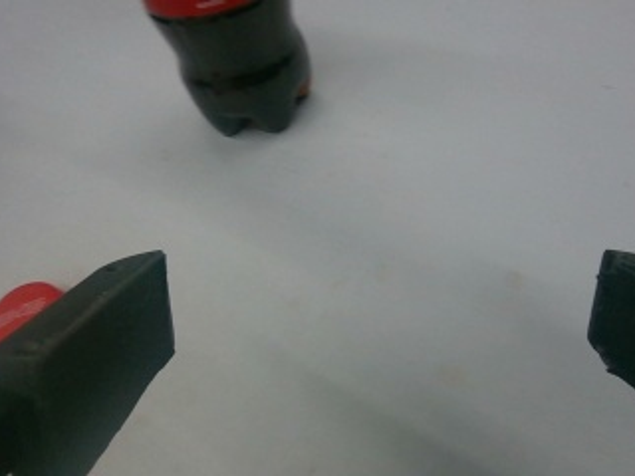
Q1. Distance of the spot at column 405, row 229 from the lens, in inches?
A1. around 6.7 inches

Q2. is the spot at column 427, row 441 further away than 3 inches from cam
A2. yes

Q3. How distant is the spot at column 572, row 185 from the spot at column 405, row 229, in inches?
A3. around 2.7 inches

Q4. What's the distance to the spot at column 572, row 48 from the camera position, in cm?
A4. around 21.3 centimeters

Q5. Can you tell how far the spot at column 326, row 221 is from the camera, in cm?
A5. around 17.9 centimeters

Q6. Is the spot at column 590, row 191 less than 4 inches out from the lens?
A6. no

